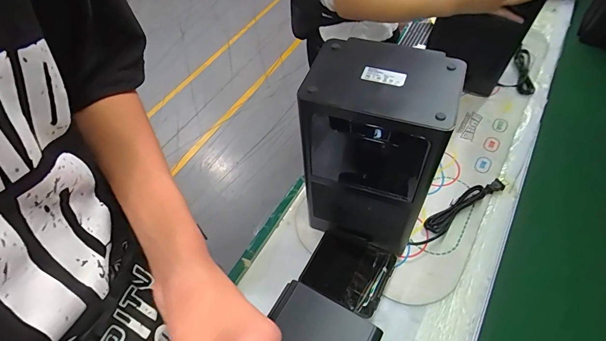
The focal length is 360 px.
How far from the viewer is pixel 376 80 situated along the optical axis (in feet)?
1.531

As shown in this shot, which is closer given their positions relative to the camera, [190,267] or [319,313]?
[190,267]

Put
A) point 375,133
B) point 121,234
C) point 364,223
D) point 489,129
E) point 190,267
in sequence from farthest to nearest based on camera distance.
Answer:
point 489,129, point 364,223, point 375,133, point 121,234, point 190,267

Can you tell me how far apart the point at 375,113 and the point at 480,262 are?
0.413 meters

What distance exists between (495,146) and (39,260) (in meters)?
0.839

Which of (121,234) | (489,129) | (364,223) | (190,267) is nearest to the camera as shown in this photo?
(190,267)

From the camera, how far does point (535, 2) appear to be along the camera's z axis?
2.310 ft

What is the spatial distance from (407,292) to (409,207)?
0.631 ft

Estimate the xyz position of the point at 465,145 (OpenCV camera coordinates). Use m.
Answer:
(0.375, -0.057, 0.830)

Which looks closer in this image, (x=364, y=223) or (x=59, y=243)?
(x=59, y=243)

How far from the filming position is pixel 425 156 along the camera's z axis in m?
0.454

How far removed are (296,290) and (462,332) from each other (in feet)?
1.048

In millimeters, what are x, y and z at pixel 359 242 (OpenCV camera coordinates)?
(108, 137, 683)

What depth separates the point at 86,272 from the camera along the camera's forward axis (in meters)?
0.288

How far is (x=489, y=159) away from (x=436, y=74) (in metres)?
0.415

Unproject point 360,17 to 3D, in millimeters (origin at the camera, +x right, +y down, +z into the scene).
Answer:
(125, -335, 789)

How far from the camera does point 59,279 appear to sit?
10.37 inches

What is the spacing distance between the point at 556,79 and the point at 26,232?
3.569 ft

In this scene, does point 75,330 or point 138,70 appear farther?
point 138,70

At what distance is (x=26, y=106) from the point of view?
218mm

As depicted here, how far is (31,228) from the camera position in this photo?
241mm

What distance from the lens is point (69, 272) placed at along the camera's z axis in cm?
27.6

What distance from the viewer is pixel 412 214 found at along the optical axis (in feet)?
1.835
